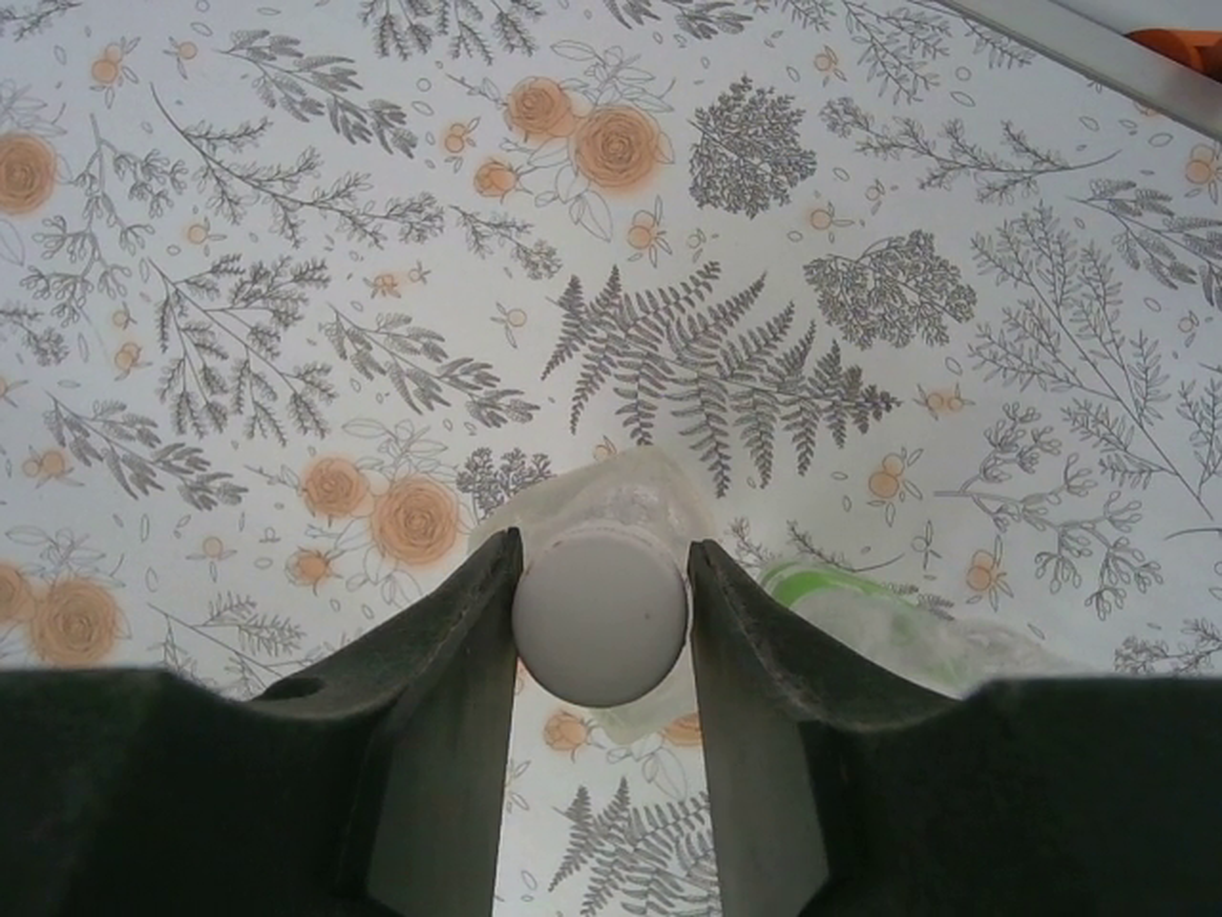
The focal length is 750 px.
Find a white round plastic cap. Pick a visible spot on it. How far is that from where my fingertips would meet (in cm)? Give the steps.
Where the fingertips would meet: at (605, 552), depth ≈ 14.9 cm
White round plastic cap: at (600, 602), depth ≈ 12.4 cm
Forward = object depth − fingertip depth = 12.4 − 14.9 = -2.5 cm
Right of the fingertips ≈ -0.1 cm
Down from the fingertips ≈ 0.5 cm
Straight-line distance = √(forward² + right² + down²) = √((-2.5)² + (-0.1)² + 0.5²) = 2.6 cm
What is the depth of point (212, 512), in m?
0.351
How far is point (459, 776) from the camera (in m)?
0.086
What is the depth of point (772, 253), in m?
0.338
